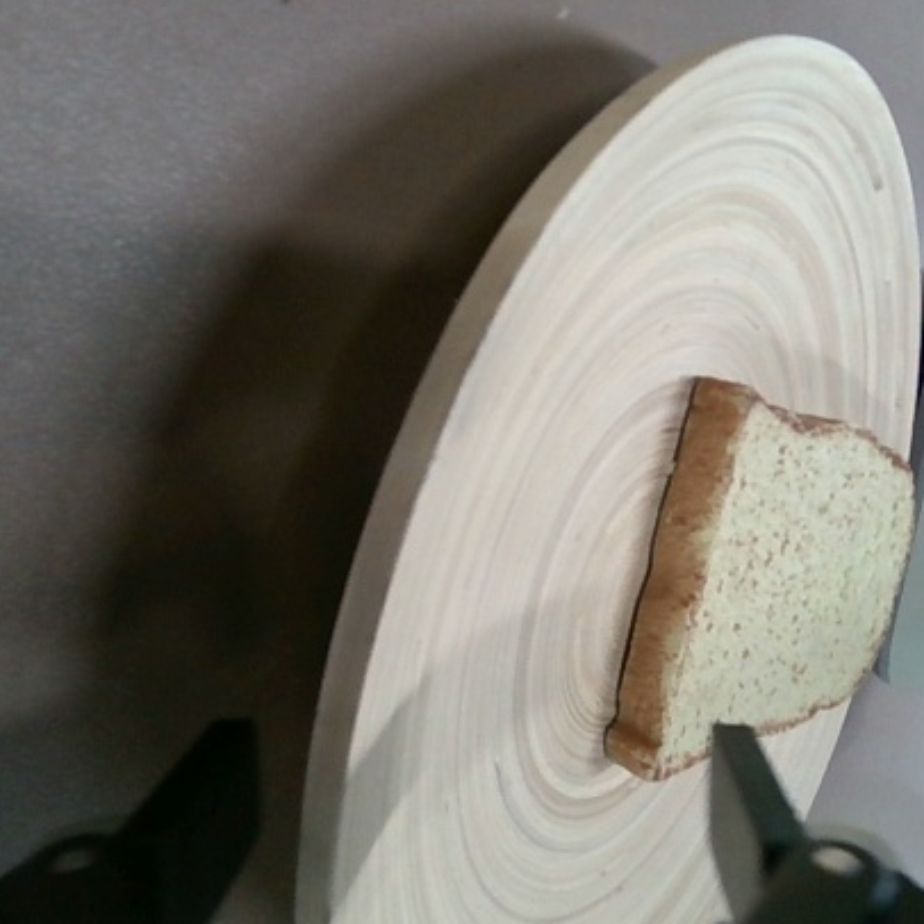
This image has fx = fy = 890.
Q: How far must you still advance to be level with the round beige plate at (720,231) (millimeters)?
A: Approx. 72 mm.
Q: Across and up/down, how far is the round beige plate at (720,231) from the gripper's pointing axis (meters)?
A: Right 0.057 m, then up 0.113 m.
